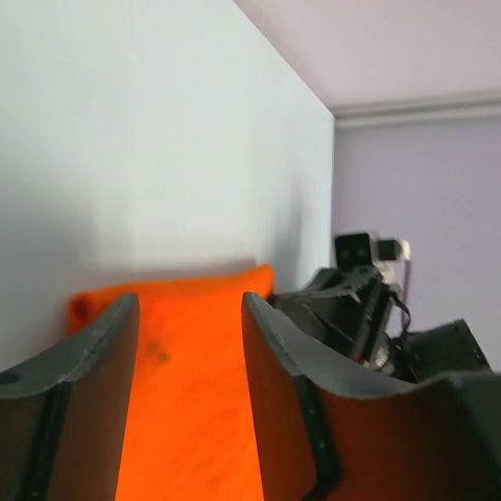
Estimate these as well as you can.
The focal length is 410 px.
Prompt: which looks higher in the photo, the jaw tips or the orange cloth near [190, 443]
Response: The jaw tips

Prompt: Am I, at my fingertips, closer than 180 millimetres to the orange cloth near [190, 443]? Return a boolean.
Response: True

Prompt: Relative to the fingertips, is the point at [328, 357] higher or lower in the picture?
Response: Lower

